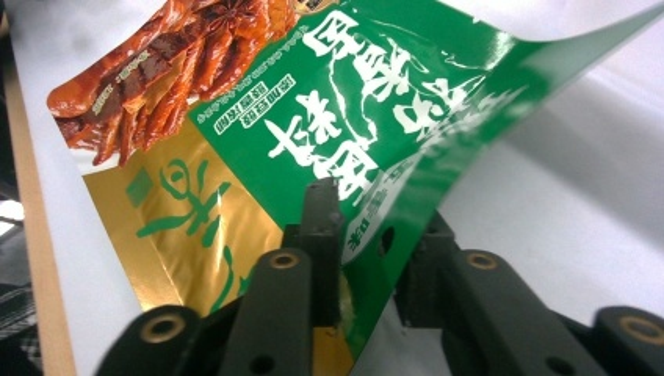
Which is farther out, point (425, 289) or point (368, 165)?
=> point (368, 165)
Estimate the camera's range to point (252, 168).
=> roughly 12.7 centimeters
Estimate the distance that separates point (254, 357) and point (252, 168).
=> roughly 8.8 centimeters
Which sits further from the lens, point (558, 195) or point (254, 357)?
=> point (558, 195)
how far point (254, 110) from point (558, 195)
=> roughly 11.2 centimeters
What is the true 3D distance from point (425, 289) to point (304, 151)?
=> roughly 6.7 centimeters
